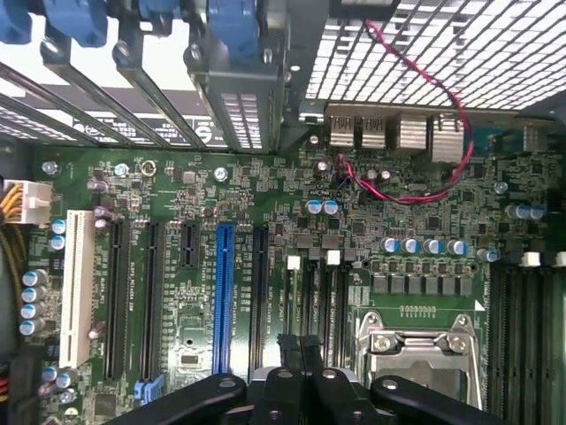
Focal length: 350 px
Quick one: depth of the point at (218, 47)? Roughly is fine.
10 centimeters
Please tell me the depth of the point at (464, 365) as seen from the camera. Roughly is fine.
20 centimeters
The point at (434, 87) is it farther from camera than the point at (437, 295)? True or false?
false
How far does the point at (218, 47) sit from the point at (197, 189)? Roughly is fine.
12 centimeters
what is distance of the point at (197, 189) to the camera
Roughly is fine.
21 centimeters
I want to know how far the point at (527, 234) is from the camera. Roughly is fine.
21 centimeters
